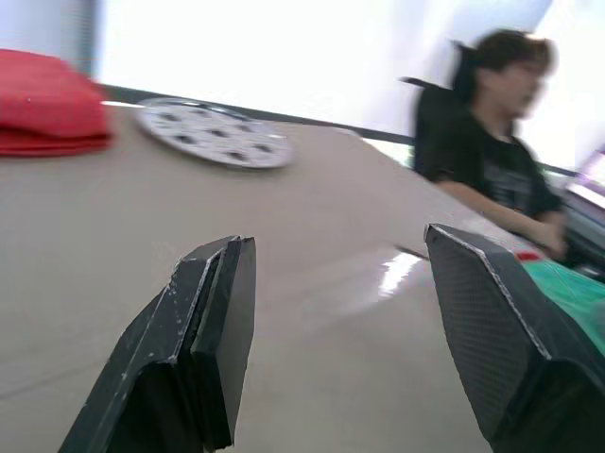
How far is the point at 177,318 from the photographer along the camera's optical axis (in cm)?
6.0

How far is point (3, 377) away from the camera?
0.599 ft

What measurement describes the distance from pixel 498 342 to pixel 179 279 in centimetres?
5.8

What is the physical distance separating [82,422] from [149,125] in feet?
1.639

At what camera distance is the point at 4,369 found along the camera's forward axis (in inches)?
7.34

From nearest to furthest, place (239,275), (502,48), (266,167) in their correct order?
(239,275)
(266,167)
(502,48)

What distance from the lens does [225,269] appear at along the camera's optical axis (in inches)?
2.84

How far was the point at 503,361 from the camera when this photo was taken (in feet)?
0.207

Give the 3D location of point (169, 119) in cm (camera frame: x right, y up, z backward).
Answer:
(-19.5, 15.4, -54.0)

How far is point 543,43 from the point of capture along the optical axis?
2.974 ft

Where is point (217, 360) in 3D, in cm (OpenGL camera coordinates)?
(-1.3, -2.1, -5.8)

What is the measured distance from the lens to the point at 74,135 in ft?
1.206

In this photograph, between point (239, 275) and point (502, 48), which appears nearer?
point (239, 275)

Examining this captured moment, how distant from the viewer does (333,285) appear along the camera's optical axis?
34.1 centimetres

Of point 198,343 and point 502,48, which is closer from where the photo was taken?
point 198,343

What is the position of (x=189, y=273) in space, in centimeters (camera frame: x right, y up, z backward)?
(-2.1, -0.9, -6.9)

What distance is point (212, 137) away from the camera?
545 millimetres

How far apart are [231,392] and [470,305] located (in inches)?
1.92

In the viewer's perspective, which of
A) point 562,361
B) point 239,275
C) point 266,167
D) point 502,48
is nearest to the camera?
point 562,361

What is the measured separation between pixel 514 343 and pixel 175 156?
1.514 feet

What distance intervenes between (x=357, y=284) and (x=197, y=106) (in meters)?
0.444

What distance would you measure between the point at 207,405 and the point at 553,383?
5.4 centimetres
